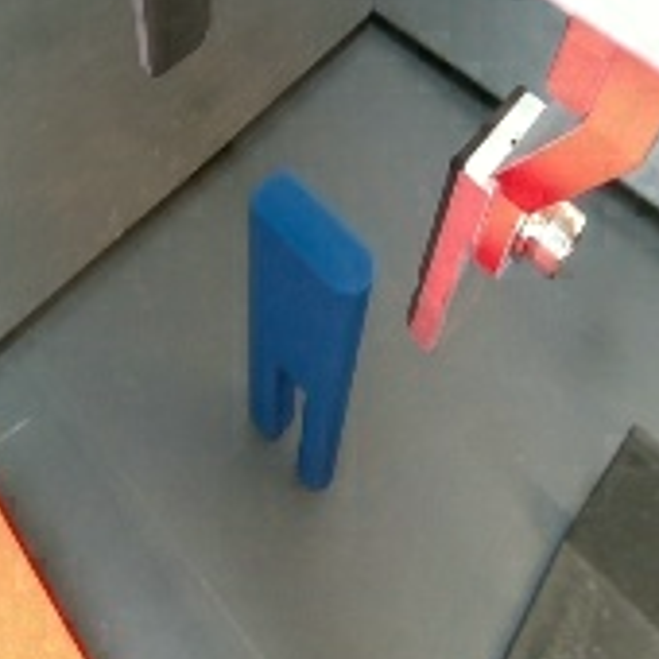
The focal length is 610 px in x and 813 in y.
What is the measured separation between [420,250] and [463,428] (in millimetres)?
73

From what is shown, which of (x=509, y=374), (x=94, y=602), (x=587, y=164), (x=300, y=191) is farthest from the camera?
(x=509, y=374)

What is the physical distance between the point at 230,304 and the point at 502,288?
0.129m

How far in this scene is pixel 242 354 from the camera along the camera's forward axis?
26.7 centimetres

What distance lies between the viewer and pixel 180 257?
28.6cm

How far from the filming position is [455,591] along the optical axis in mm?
235

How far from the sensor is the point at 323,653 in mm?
220

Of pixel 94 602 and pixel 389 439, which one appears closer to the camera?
pixel 94 602

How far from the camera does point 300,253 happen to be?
16.7cm

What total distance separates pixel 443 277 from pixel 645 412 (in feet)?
0.637

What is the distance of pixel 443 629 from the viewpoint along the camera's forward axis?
0.229m

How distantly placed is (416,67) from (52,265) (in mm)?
226

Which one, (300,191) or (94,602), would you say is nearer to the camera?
(300,191)

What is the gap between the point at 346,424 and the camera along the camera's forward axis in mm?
259

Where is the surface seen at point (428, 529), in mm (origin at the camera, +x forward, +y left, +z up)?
(244, -37, -57)

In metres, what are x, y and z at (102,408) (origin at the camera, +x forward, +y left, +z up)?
(0.248, 0.095, -0.025)

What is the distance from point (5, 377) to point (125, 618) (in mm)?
96

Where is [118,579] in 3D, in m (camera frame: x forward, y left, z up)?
(0.220, 0.078, -0.069)

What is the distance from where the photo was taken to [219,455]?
0.246m

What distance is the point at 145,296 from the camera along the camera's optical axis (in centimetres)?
27.4

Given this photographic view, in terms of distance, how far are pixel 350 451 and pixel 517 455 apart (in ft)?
0.225

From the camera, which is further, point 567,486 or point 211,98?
point 211,98

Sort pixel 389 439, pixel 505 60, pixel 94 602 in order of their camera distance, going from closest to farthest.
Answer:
pixel 94 602, pixel 389 439, pixel 505 60
